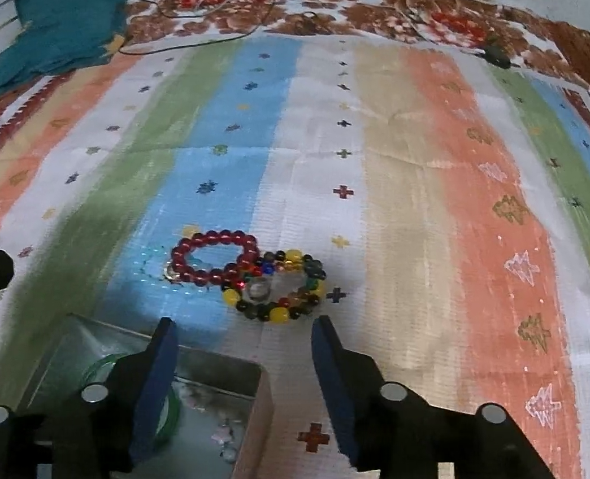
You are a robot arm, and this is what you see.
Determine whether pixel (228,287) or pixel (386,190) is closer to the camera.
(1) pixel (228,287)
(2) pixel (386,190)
(1) pixel (228,287)
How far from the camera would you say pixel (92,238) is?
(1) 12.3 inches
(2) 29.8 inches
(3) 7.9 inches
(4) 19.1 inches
(1) 12.3 inches
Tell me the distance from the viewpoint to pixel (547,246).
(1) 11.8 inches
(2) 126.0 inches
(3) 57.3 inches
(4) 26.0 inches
(1) 11.8 inches
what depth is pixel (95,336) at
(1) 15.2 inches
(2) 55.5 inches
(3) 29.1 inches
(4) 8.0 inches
(4) 8.0 inches
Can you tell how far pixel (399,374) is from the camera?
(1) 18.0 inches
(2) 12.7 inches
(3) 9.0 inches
(3) 9.0 inches
